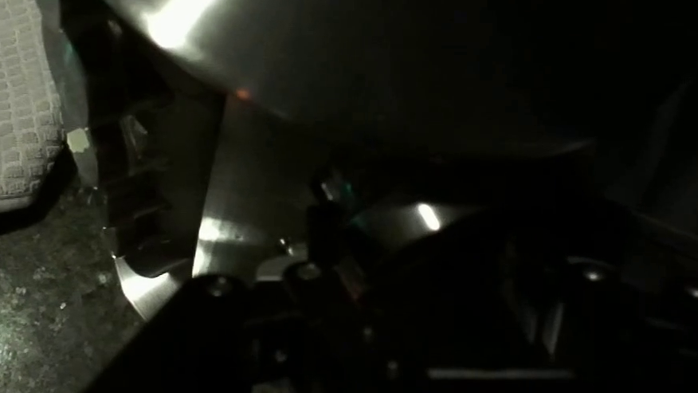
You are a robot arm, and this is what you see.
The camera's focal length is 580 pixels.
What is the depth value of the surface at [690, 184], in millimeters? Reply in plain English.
The camera is separated from the surface at [690, 184] by 345 millimeters.

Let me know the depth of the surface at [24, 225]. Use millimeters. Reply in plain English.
The range from the camera to the surface at [24, 225] is 400 millimeters.

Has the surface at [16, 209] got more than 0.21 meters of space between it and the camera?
yes

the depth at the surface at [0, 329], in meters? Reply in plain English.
In camera coordinates, the surface at [0, 329] has a depth of 0.373 meters.

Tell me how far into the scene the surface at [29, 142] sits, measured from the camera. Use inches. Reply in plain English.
The estimated depth of the surface at [29, 142] from the camera is 15.3 inches.

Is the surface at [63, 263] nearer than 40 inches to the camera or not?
yes

